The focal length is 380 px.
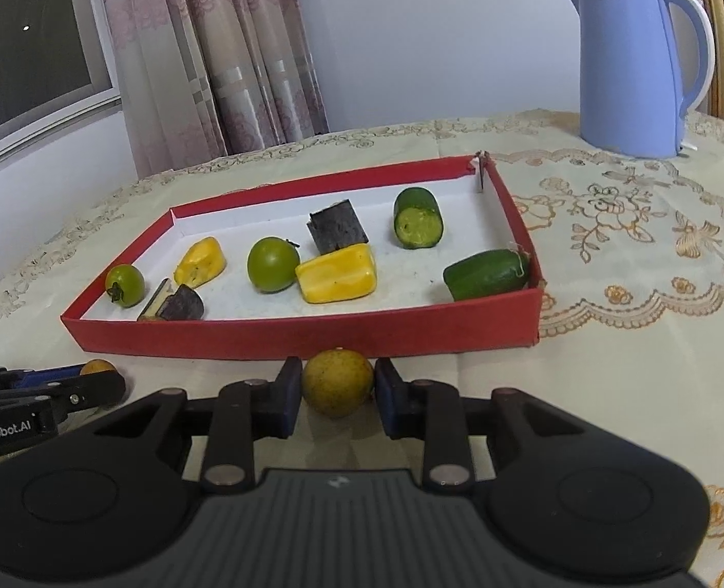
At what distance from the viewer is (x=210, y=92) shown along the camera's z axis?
0.837 m

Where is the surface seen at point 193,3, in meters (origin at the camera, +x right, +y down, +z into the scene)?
(-0.425, -0.751, 0.705)

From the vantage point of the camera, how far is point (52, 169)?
722 millimetres

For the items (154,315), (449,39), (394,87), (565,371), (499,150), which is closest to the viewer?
(565,371)

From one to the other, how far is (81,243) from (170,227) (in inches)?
9.55

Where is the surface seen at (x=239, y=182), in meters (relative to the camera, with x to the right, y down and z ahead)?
(-0.168, -0.153, 0.495)

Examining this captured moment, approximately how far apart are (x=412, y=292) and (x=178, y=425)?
0.559ft

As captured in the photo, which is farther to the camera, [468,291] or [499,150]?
[499,150]

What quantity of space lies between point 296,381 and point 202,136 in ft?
3.069

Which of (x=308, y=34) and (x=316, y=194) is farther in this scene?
(x=308, y=34)

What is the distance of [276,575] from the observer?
0.038 m

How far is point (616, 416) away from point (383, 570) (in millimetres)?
141

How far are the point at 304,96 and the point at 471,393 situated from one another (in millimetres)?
1160

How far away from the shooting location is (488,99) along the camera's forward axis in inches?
39.11

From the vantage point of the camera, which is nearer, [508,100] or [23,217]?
[23,217]

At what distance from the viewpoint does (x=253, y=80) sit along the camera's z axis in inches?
34.90

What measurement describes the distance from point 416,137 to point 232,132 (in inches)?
24.70

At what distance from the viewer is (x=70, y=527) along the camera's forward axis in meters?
0.035

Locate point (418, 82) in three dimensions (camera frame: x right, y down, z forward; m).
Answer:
(0.189, -0.663, 1.068)

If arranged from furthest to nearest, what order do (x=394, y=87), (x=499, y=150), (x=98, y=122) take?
(x=394, y=87) → (x=98, y=122) → (x=499, y=150)

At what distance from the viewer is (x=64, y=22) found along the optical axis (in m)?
0.612

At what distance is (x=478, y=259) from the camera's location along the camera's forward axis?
0.611ft

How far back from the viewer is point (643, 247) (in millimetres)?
218
